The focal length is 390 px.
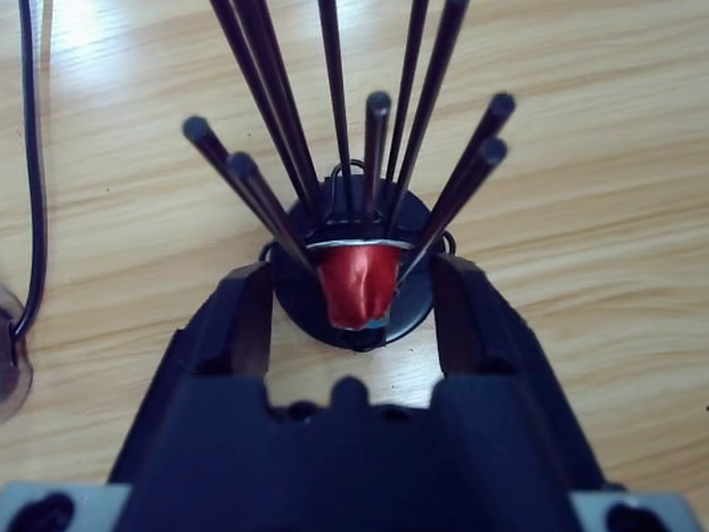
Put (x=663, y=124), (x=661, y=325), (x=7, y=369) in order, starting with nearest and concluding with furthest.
(x=7, y=369) → (x=661, y=325) → (x=663, y=124)

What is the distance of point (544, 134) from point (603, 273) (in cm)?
9.9

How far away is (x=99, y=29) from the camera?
0.930ft

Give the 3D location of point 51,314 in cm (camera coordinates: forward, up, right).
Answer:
(24.9, -3.1, -19.6)

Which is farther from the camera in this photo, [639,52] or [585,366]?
[639,52]

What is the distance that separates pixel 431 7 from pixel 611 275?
22.0cm

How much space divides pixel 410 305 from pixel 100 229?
0.208 meters

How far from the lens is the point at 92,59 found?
28.0cm

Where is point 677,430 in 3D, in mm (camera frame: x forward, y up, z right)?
(236, -100, 197)

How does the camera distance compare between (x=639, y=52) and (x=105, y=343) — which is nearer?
(x=105, y=343)

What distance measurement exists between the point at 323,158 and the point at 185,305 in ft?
0.432

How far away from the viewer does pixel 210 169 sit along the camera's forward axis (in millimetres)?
266

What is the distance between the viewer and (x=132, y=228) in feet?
0.849

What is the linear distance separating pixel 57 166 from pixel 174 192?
0.084 metres

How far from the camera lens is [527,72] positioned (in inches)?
10.94

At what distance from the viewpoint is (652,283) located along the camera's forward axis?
25.2cm

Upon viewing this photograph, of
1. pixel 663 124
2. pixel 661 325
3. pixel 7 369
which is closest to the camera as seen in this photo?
pixel 7 369

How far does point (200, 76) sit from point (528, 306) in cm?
26.9

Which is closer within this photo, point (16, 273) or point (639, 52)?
point (16, 273)

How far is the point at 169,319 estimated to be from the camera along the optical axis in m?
0.248

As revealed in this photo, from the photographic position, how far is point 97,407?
0.782 feet

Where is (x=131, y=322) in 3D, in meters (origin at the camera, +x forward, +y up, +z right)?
(0.248, -0.036, -0.143)

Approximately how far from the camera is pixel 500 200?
0.860 feet
